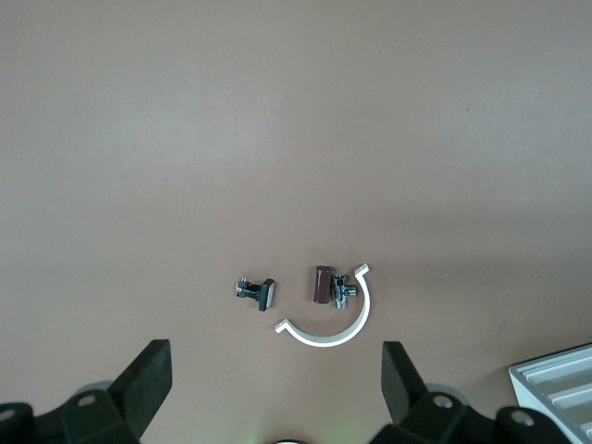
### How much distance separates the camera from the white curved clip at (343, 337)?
63.2 centimetres

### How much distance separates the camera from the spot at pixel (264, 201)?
61.4 centimetres

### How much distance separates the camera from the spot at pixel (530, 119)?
57.5 centimetres

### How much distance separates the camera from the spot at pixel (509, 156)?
58.6 centimetres

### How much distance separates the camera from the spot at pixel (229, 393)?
67.7 centimetres

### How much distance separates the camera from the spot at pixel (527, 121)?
57.6 centimetres

